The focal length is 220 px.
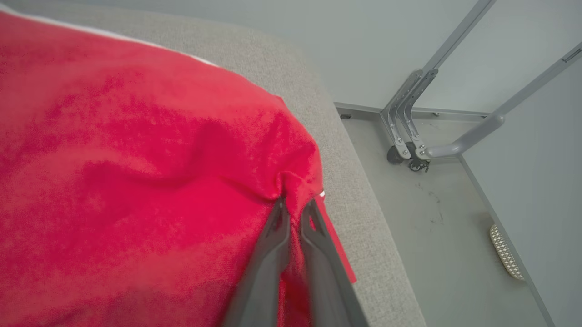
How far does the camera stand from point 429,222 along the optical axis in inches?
26.13

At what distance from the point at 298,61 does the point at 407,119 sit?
65.2 cm

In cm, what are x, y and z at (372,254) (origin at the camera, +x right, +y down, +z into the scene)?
(6.5, 5.8, 17.6)

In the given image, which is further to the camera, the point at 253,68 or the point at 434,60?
the point at 434,60

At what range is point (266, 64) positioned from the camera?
0.246m

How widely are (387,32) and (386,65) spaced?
10.0 cm

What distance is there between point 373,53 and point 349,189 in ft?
1.924

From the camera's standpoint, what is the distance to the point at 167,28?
0.229m

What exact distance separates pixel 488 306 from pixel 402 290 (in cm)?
66.1

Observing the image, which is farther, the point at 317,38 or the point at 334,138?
the point at 317,38

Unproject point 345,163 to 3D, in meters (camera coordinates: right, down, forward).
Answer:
(0.053, -0.017, 0.214)

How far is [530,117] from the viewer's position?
570 mm

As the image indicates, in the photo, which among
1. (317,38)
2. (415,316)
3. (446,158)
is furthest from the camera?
(446,158)

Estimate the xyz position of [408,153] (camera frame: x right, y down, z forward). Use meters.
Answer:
(0.385, -0.091, 0.724)

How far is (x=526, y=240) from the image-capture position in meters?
0.566

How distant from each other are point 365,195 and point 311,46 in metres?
0.518

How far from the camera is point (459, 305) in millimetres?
557

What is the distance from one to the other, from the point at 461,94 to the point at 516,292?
0.692m

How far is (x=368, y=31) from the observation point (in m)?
0.567

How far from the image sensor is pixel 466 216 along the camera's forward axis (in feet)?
2.362

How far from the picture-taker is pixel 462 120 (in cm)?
101.5

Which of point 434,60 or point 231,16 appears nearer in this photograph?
point 231,16

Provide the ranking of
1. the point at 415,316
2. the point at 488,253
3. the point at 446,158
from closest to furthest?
1. the point at 415,316
2. the point at 488,253
3. the point at 446,158
